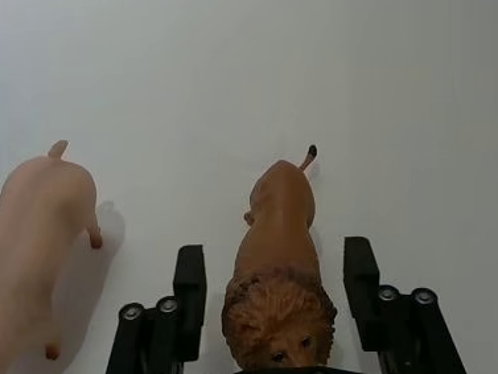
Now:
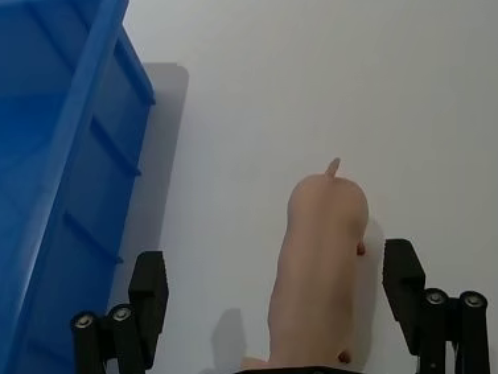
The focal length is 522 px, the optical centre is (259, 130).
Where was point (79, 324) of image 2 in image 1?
on the gripper
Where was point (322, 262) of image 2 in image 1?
[19, 245]
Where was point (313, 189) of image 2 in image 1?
[33, 171]
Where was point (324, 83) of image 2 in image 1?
[106, 76]
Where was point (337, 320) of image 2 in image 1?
[24, 307]
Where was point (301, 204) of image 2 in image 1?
[16, 184]
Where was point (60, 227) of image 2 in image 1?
out of view
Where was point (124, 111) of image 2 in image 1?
out of view
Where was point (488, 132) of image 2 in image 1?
[252, 140]
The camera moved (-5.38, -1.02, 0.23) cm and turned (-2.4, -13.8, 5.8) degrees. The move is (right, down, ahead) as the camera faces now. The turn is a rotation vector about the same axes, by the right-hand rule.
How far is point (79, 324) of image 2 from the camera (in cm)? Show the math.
In image 1: it moves with the camera, so can't triangulate
Estimated depth ≈ 14.5 cm
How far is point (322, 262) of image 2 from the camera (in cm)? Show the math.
In image 1: (19, 245)
Lens distortion: small
Without the rotation = (19, 245) rotated by (2.4, 13.8, -5.8) degrees = (170, 230)
Disparity in x = 170 - 322 = -152 px
Pixels from centre = 170 - 259 = -89 px
Depth = (focal length × move right - pixels from centre × move ahead) / disparity = (522 × (-5.38) - (-89) × 0.23) / (-152) = (-2808.36 - (-20.47)) / (-152) = -2787.89 / (-152) = 18.3 cm
